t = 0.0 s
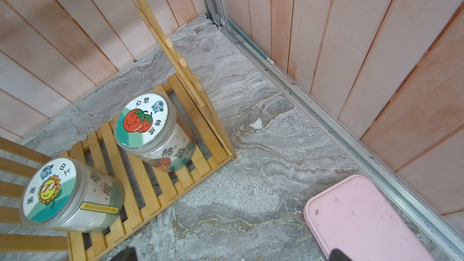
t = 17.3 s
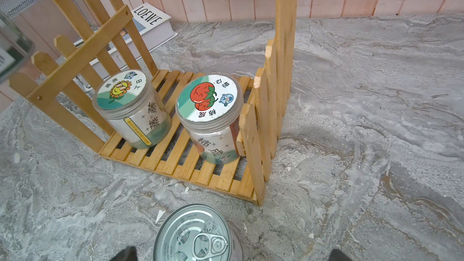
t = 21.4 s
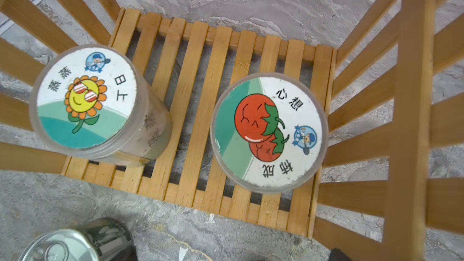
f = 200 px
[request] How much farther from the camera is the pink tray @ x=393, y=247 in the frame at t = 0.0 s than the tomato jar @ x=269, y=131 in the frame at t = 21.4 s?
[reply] 7.6 cm
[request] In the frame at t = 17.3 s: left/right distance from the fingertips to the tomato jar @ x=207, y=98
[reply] 3.2 cm left
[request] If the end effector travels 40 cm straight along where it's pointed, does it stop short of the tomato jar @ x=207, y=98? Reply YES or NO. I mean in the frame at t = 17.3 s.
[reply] NO
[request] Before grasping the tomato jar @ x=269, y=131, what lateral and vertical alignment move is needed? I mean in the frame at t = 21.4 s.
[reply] 2.6 cm right, 3.0 cm up
